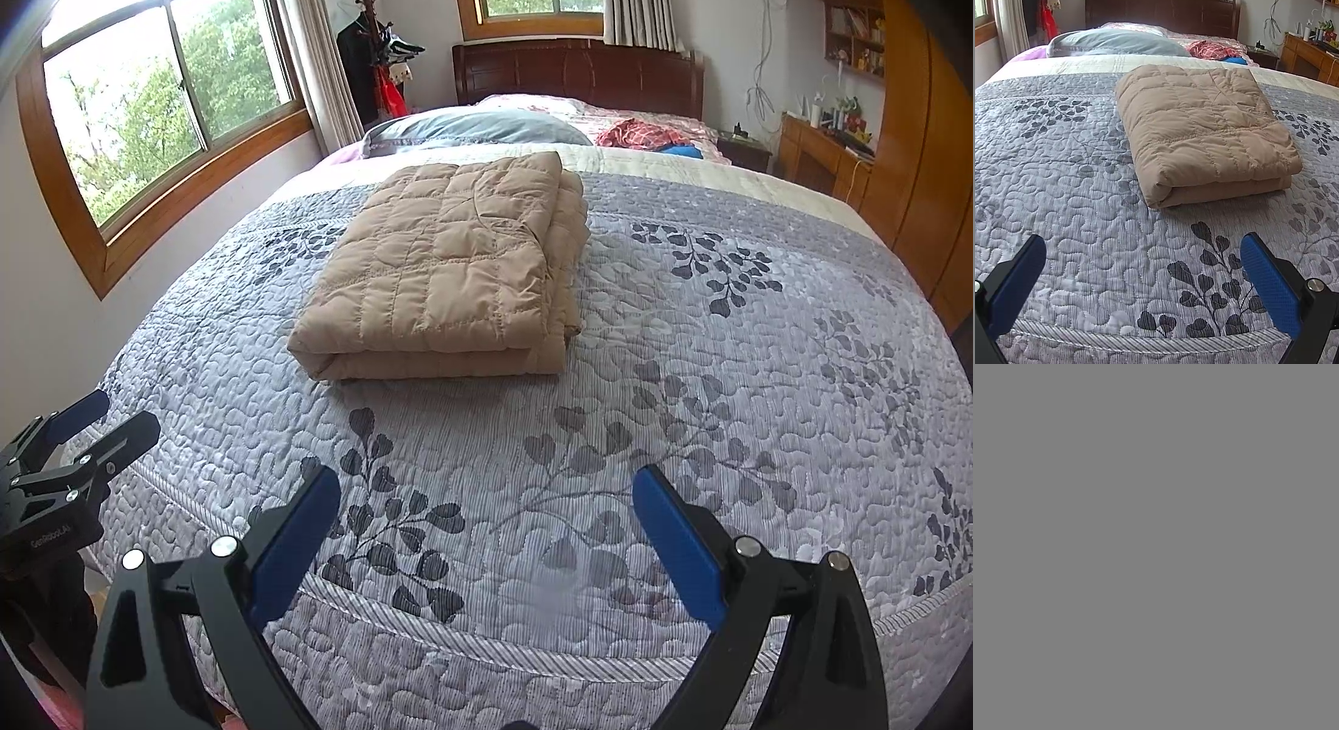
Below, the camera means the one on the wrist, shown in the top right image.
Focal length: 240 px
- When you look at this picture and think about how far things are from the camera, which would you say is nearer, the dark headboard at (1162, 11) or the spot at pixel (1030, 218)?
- The spot at pixel (1030, 218).
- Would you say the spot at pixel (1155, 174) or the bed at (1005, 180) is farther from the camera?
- The bed at (1005, 180).
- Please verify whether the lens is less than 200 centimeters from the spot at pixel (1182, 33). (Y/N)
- N.
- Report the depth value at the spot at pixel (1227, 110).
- 34.2 centimeters.
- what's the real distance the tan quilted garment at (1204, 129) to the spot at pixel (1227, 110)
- 6.7 centimeters.
